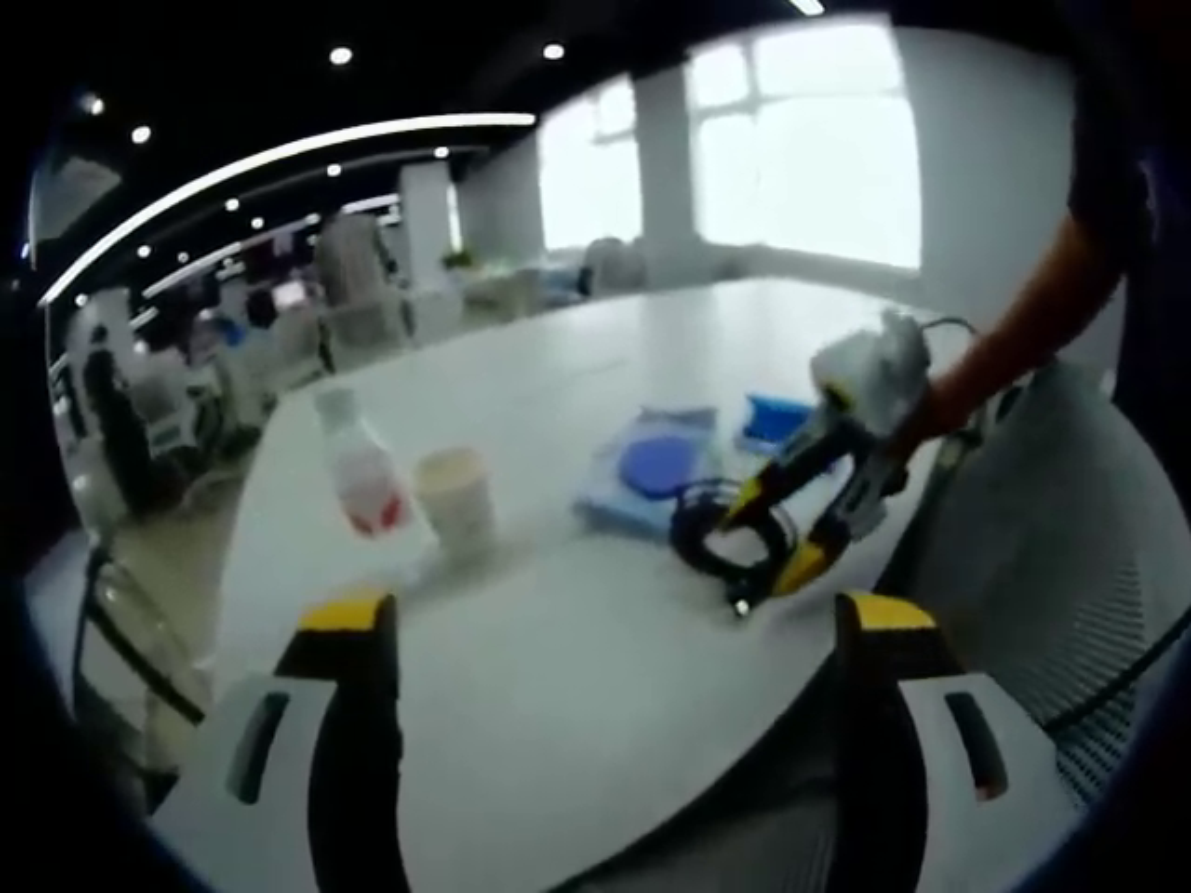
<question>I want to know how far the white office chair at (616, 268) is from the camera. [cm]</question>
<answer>242.0 cm.</answer>
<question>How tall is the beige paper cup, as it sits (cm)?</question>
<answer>7.9 cm.</answer>
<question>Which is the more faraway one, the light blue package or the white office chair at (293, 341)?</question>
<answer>The white office chair.</answer>
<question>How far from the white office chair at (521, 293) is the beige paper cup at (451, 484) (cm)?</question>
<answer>335.8 cm.</answer>
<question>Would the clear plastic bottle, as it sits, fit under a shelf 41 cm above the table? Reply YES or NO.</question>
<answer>YES.</answer>
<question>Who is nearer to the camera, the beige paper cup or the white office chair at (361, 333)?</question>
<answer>The beige paper cup.</answer>
